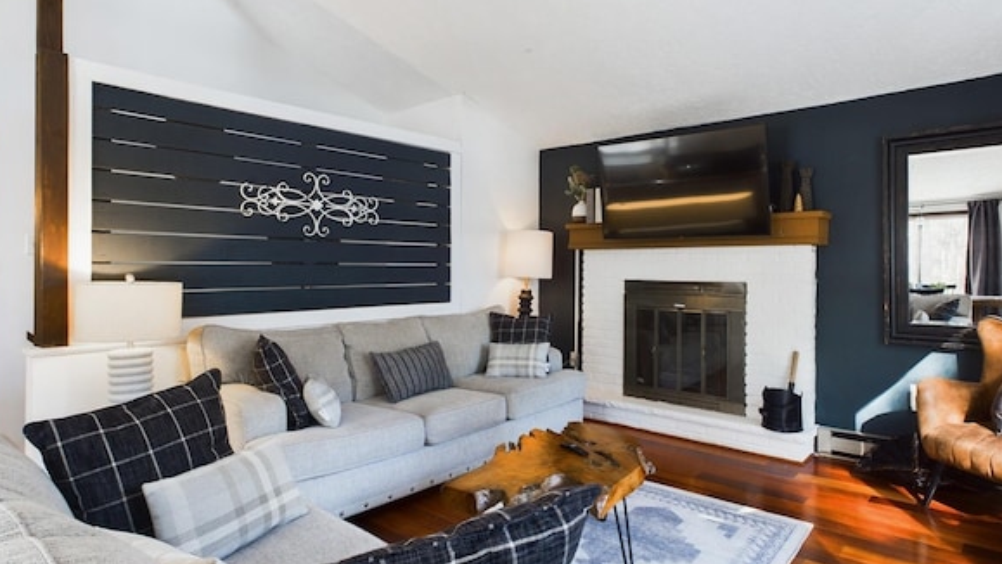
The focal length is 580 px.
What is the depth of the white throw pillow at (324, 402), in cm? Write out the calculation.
Opposite edges: (308, 378), (336, 428)
Real size ≈ 28.6 cm
Size in the image = √((336 - 308)² + (428 - 378)²) = 57 px
Distance from the camera = focal length × real size / size in the image = 580 × 28.6 / 57 = 291.0 cm
